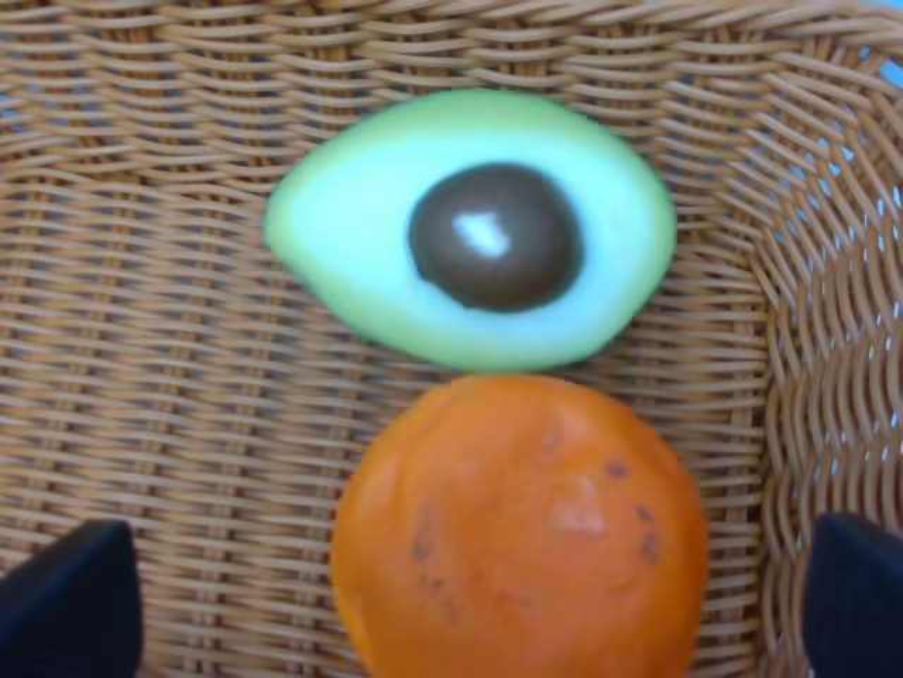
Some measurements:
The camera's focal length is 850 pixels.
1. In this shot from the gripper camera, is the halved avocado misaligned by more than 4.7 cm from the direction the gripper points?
No
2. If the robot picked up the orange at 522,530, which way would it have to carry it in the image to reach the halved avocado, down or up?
Up
